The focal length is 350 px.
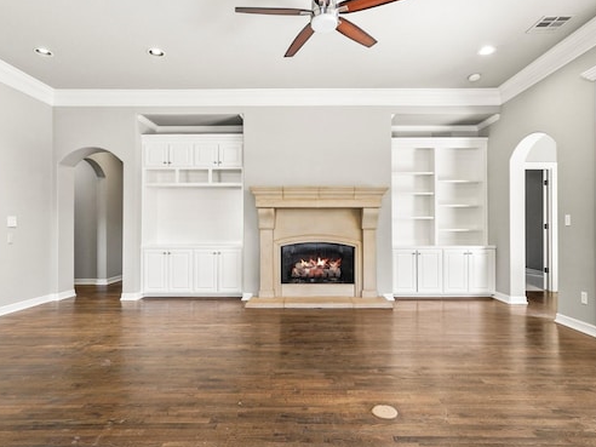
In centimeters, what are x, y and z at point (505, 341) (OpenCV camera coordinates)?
(190, 107, 313)

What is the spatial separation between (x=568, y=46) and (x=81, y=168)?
25.0 ft

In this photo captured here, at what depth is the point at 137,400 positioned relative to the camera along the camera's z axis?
2071mm

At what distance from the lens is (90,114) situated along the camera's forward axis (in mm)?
5031

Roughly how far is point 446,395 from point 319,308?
97.9 inches

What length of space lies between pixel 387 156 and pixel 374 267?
1581 mm

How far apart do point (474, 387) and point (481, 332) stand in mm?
1362

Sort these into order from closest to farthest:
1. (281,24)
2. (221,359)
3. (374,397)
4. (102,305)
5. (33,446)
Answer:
1. (33,446)
2. (374,397)
3. (221,359)
4. (281,24)
5. (102,305)

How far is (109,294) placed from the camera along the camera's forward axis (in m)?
5.46

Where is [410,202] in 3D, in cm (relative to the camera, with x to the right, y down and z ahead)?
(181, -33, 558)

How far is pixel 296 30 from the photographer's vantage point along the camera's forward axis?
3.39 meters

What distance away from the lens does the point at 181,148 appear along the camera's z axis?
5240mm

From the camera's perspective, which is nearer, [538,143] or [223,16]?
[223,16]

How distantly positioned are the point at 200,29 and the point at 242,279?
317 cm

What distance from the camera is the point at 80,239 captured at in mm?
6616

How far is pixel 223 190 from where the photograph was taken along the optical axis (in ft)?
18.6

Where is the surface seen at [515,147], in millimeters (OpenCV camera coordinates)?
(2859, -1002, 4523)

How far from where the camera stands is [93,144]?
5.03m

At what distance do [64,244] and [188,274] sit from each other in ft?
6.18

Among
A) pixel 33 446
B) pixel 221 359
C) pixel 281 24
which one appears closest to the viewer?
pixel 33 446

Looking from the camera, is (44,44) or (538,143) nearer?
(44,44)

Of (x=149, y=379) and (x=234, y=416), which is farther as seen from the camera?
(x=149, y=379)

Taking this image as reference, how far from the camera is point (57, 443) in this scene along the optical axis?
1.66 m
